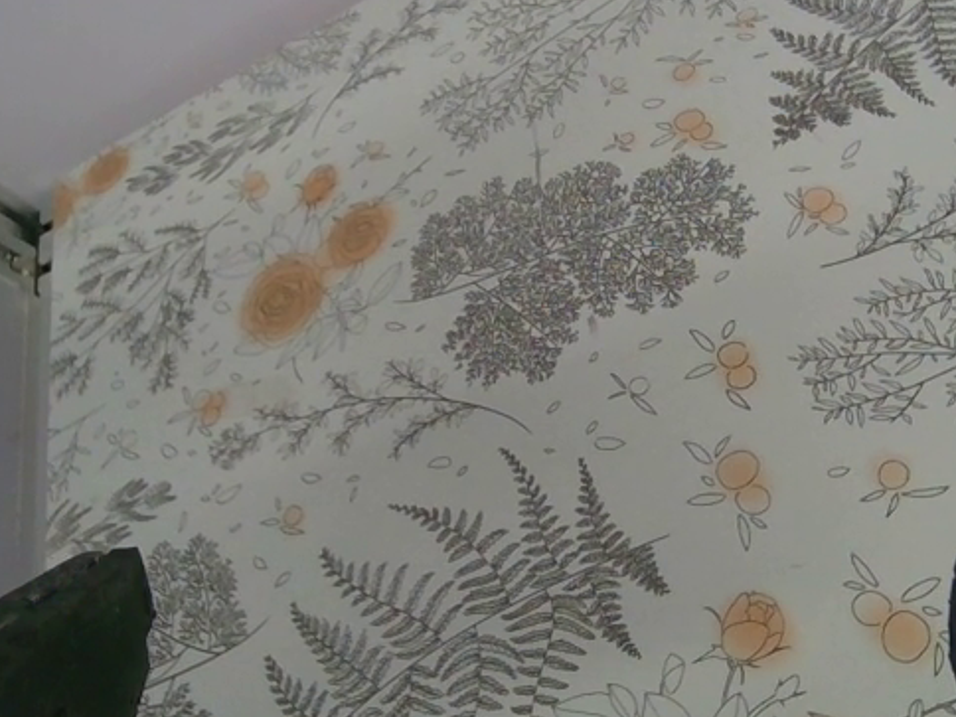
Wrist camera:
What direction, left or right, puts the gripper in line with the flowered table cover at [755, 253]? Looks like right.
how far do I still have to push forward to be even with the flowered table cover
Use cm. Close to 19.1 centimetres.
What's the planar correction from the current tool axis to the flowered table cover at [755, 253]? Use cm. You'd move 7.1 centimetres to the right and 3.8 centimetres down.
